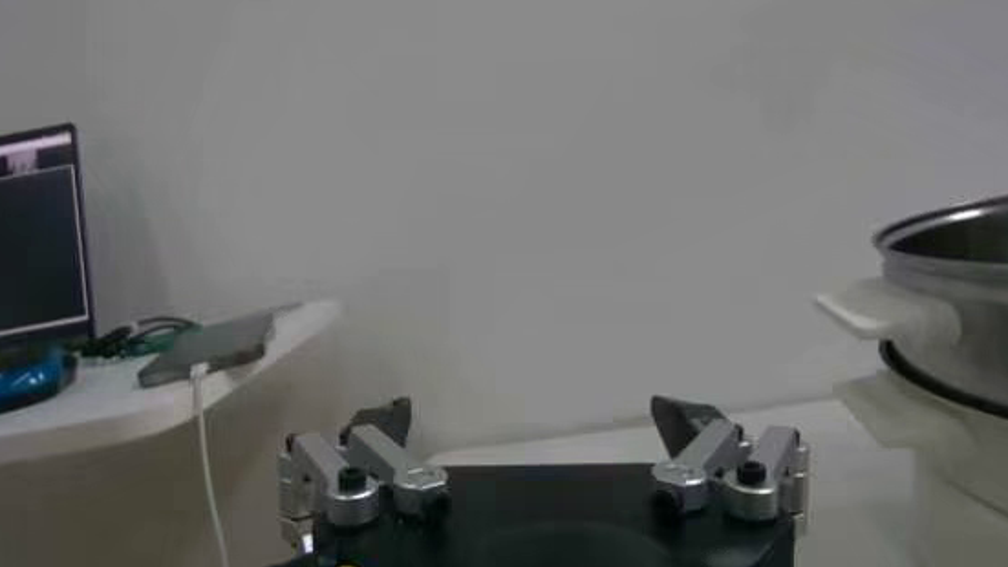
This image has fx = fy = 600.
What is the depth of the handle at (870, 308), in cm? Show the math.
Real size ≈ 7.6 cm
Opposite edges: (816, 302), (958, 319)
Apparent size = √((958 - 816)² + (319 - 302)²) = 143 px
Depth = focal length · real size / apparent size = 600 · 7.6 / 143 = 31.9 cm
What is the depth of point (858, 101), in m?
0.624
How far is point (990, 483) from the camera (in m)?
0.292
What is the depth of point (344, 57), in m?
0.700
